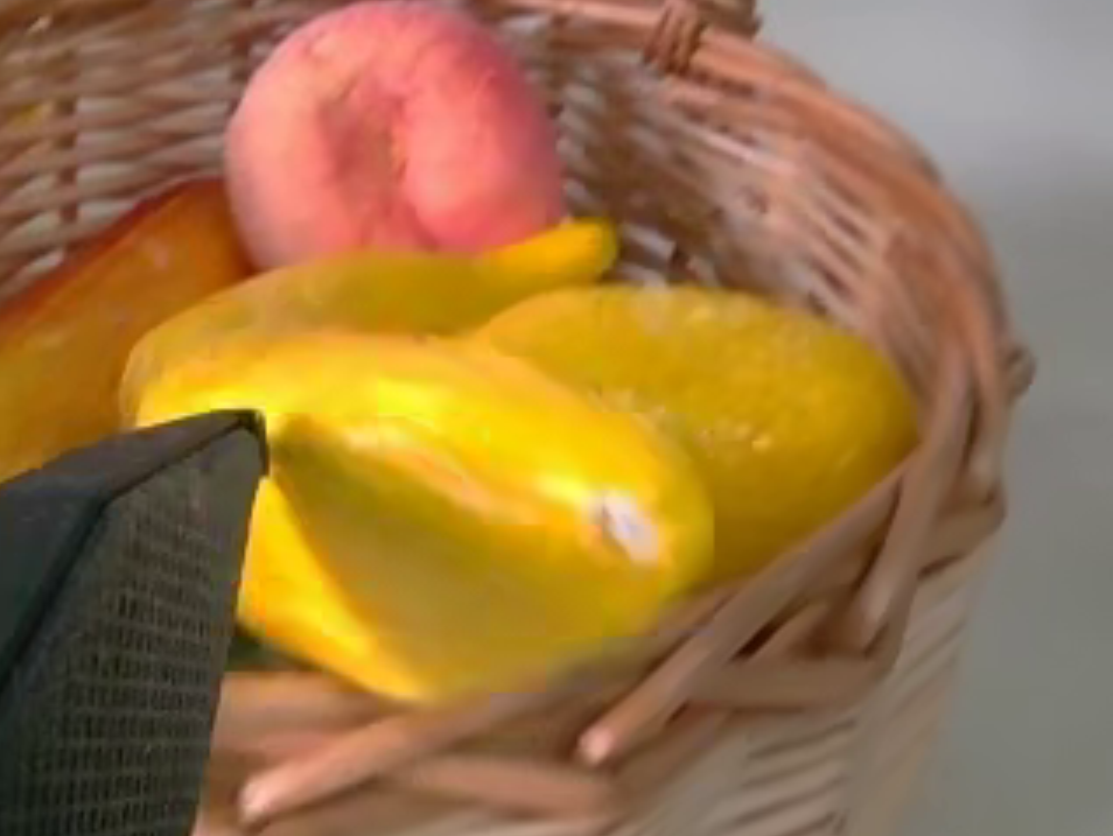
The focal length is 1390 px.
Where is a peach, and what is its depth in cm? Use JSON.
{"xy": [397, 127], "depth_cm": 24.5}
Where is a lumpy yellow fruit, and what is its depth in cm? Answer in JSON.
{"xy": [785, 407], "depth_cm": 18.7}
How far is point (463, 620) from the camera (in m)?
0.13
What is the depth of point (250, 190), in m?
0.25
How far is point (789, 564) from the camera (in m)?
0.14
